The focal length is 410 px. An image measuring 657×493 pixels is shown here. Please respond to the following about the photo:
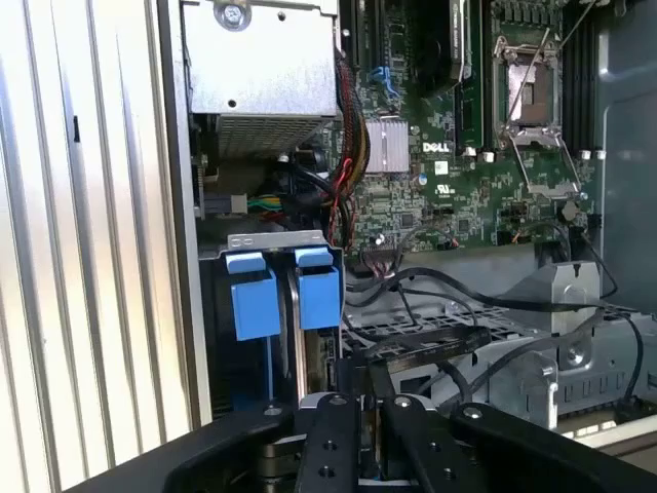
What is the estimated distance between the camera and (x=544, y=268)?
1.045 ft

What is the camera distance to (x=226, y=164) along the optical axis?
0.985ft

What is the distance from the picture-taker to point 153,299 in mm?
320

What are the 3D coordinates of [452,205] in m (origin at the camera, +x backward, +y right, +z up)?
(-0.366, 0.112, 0.041)

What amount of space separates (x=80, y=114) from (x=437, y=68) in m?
0.27

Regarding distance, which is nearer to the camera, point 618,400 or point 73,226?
point 73,226

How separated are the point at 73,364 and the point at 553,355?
0.37 meters

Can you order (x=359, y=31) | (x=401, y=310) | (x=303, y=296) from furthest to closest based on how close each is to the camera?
(x=401, y=310) → (x=359, y=31) → (x=303, y=296)

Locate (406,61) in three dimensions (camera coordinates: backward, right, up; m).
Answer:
(-0.339, 0.066, 0.160)

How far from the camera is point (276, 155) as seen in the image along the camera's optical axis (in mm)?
291

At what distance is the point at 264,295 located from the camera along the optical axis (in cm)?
18.5

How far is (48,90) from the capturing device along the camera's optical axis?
11.37 inches

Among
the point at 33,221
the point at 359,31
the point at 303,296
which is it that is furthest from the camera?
the point at 359,31

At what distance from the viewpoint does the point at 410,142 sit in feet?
1.14

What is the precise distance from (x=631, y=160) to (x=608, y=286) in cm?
12.8

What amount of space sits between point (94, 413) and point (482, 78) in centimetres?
41.7

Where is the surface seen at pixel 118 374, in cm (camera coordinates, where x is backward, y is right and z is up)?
(-31.5, -16.3, -9.6)

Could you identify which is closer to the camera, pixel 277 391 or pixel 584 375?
pixel 277 391

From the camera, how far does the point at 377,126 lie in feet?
1.09

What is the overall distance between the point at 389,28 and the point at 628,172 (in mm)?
273

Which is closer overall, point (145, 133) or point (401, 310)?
point (145, 133)

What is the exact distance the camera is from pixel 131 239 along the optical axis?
0.31 meters

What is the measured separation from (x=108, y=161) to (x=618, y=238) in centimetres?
47.6
